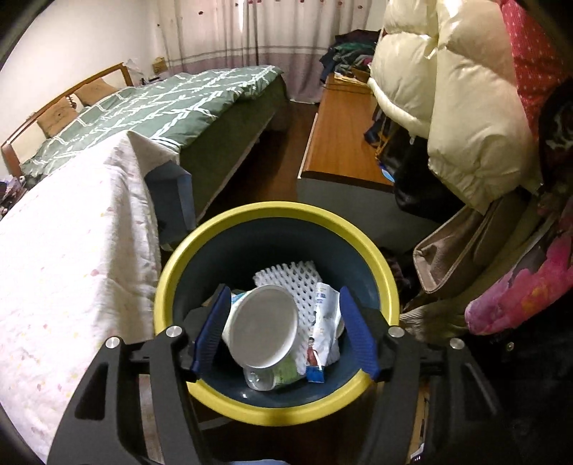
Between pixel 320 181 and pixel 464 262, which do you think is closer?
pixel 464 262

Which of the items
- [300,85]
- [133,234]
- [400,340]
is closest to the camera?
[400,340]

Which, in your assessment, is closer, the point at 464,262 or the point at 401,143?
the point at 464,262

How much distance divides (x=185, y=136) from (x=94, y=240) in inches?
25.64

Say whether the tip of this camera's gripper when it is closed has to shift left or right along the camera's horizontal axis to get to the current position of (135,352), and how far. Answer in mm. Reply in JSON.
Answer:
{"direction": "left", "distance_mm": 57}

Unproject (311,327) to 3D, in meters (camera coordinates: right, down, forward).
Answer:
(0.032, 0.110, 0.243)

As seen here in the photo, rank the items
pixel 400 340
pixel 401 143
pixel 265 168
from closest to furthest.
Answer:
pixel 400 340 < pixel 401 143 < pixel 265 168

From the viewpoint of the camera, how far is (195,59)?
2.078 meters

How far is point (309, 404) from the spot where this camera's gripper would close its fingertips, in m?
0.097

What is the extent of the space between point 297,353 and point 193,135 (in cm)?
78.3

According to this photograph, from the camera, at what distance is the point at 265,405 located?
146 millimetres

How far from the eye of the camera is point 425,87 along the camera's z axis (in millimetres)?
153

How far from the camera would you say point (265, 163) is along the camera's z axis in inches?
63.12

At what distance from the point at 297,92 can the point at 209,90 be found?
1.644 metres

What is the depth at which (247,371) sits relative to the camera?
22.9cm

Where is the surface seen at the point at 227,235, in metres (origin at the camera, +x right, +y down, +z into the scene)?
(-0.067, 0.001, 0.257)

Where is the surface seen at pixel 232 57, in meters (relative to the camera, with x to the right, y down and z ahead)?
(-0.650, -2.241, 2.052)

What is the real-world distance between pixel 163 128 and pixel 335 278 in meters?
0.825

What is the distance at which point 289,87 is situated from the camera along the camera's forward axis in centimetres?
227.4

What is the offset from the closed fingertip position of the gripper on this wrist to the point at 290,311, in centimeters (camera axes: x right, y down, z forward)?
(0.7, 4.9, 10.6)

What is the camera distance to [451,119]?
0.408 feet

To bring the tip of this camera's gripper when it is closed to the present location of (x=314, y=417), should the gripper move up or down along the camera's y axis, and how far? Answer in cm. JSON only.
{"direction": "down", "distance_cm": 9.9}

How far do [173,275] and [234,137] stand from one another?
3.342 feet

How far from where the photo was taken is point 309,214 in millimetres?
254

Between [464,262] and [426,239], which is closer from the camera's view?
[464,262]

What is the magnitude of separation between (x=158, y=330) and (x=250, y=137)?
49.91 inches

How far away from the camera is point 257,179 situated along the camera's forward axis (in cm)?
148.2
